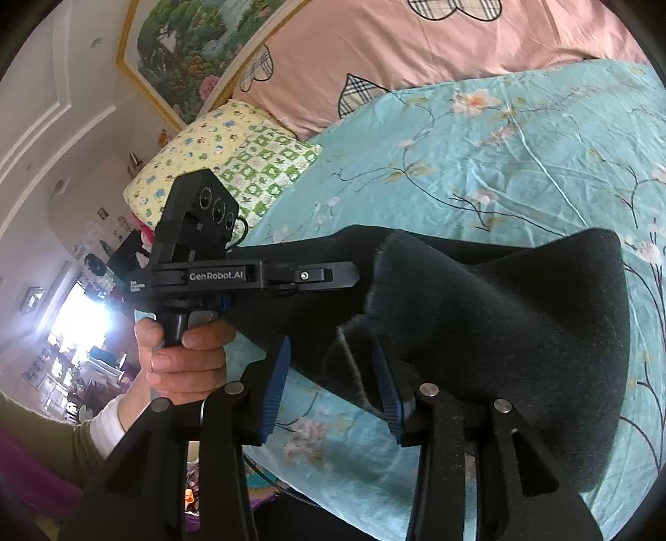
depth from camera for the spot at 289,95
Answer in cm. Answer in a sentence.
That's 62.2 centimetres.
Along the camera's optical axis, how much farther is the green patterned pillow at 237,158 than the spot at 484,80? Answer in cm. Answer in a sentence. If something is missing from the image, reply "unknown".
The green patterned pillow at 237,158 is farther by 30.2 centimetres.
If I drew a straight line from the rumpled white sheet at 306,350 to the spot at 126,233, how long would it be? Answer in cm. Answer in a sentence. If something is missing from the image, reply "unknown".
unknown
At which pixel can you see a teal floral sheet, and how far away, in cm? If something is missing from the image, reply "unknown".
520,167, 20.2 centimetres
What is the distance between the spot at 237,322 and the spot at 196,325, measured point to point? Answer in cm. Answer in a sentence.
My estimate is 14.2 centimetres.
